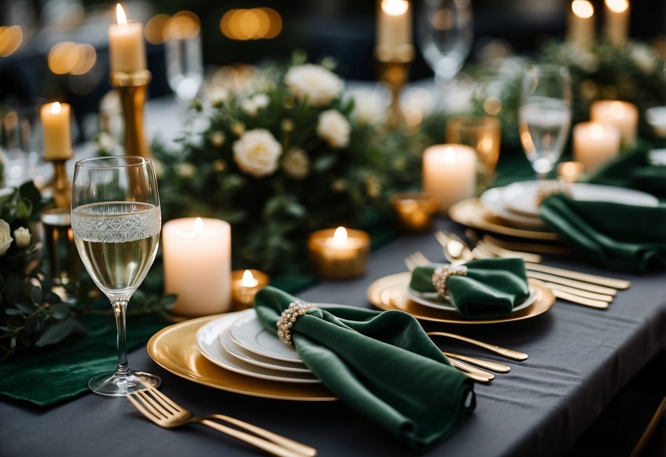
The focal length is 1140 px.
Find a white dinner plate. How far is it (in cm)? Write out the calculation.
Position in the image: (579, 191)
Edge pixels: (502, 196), (655, 196)
Size in the image = 655 - 502 = 153 px
True size ≈ 21.1 cm
Distance = focal length · true size / size in the image = 1140 · 21.1 / 153 = 157.2 cm
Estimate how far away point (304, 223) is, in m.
1.57
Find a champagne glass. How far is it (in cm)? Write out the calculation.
Position in the image: (117, 244)
Edge pixels: (113, 158), (123, 394)
Size in the image = √((123 - 113)² + (394 - 158)²) = 236 px
True size ≈ 21.2 cm
Distance = focal length · true size / size in the image = 1140 · 21.2 / 236 = 102.4 cm
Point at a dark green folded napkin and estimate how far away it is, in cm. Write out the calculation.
Position in the image: (378, 368)
Edge pixels: (258, 291), (462, 418)
Size in the image = √((462 - 258)² + (418 - 291)²) = 240 px
True size ≈ 21.0 cm
Distance = focal length · true size / size in the image = 1140 · 21.0 / 240 = 99.8 cm
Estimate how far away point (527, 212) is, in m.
1.51
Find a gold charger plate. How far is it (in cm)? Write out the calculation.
Position in the image: (210, 374)
Edge pixels: (149, 340), (334, 400)
Size in the image = √((334 - 149)² + (400 - 340)²) = 194 px
True size ≈ 18.2 cm
Distance = focal length · true size / size in the image = 1140 · 18.2 / 194 = 106.9 cm
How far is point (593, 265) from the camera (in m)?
1.42
